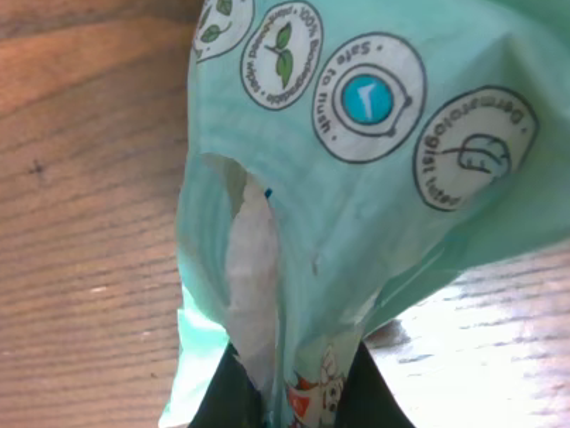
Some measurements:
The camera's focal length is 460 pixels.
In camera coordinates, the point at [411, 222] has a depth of 7 centimeters.
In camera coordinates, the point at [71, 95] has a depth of 11 centimeters.
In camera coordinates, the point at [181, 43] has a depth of 10 centimeters.
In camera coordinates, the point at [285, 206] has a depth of 7 centimeters.
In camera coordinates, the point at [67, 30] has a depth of 10 centimeters.
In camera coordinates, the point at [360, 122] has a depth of 7 centimeters.
